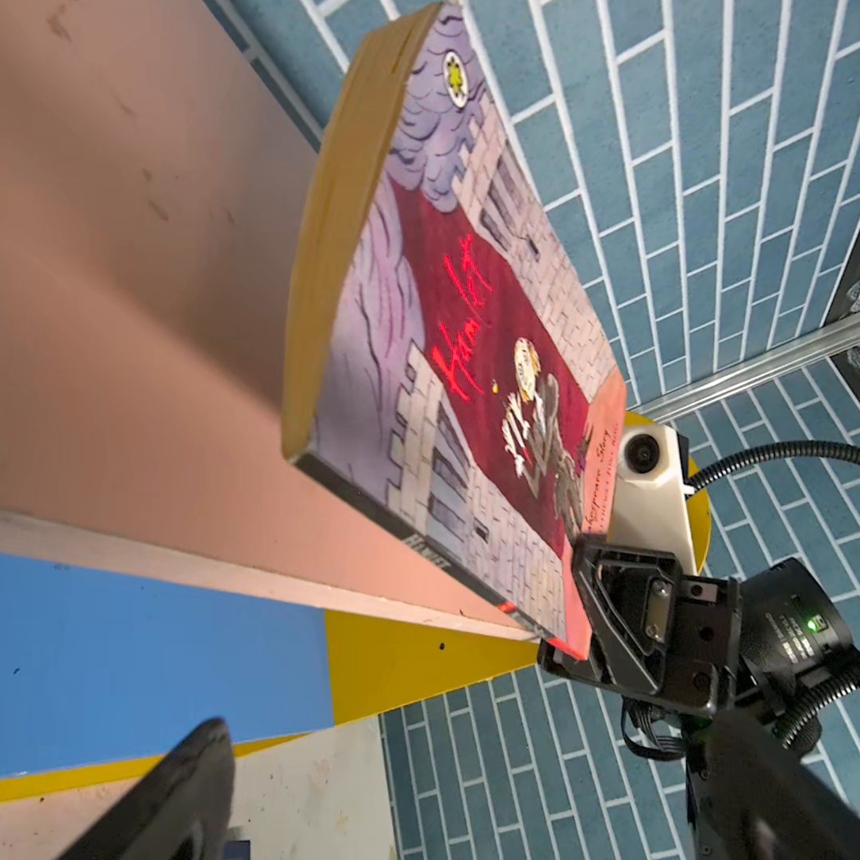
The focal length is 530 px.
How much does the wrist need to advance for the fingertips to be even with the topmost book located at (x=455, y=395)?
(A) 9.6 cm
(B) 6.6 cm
(B) 6.6 cm
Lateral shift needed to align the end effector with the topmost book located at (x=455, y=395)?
Left 0.5 cm
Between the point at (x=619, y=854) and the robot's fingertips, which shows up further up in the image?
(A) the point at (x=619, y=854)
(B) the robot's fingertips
(B) the robot's fingertips
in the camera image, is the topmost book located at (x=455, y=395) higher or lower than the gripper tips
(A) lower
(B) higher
(B) higher
